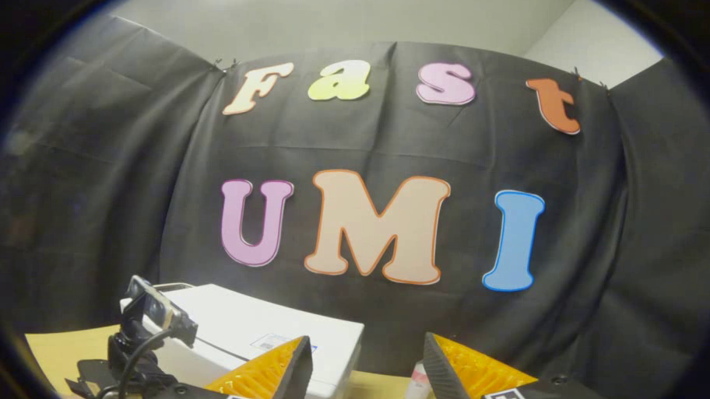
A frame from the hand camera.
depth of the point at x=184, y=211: 0.812 meters.
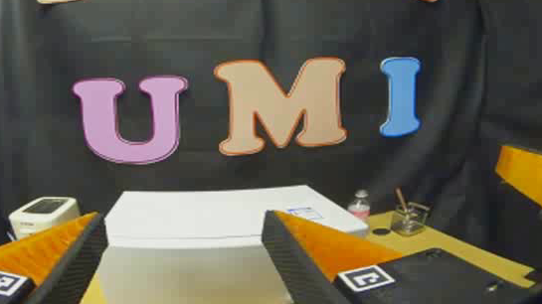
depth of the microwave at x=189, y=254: 0.457 meters.
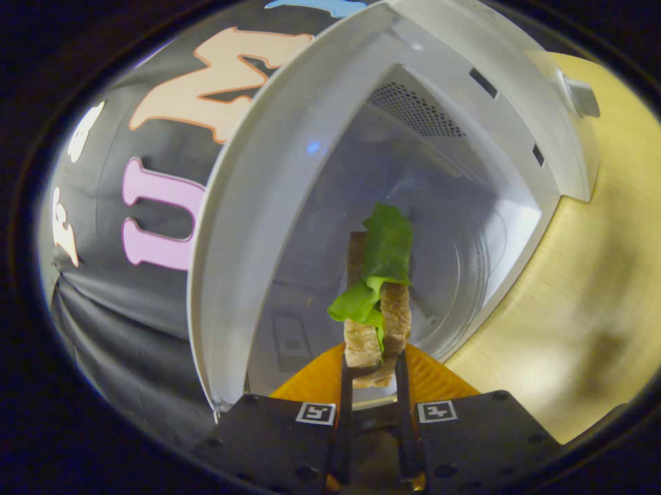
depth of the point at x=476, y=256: 0.165 meters.
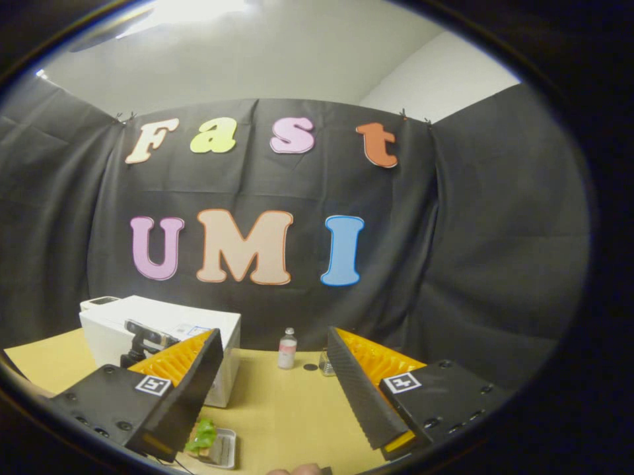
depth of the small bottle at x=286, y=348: 0.639 meters.
